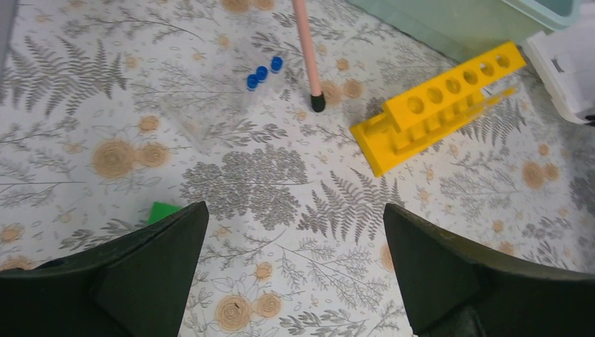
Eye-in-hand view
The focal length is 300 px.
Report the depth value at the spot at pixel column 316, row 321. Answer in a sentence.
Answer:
The camera's distance to the spot at pixel column 316, row 321 comes out to 35.8 centimetres.
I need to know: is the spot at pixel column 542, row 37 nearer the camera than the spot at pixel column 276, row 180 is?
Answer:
No.
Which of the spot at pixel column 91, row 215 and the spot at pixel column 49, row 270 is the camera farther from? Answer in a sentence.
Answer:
Out of the spot at pixel column 91, row 215 and the spot at pixel column 49, row 270, the one further from the camera is the spot at pixel column 91, row 215.
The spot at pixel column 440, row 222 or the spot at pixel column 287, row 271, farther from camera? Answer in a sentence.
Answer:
Between the spot at pixel column 287, row 271 and the spot at pixel column 440, row 222, the one that lies farther from the camera is the spot at pixel column 440, row 222.
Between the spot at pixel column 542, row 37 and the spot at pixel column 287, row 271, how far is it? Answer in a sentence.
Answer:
The distance of the spot at pixel column 287, row 271 from the spot at pixel column 542, row 37 is about 61.8 centimetres.
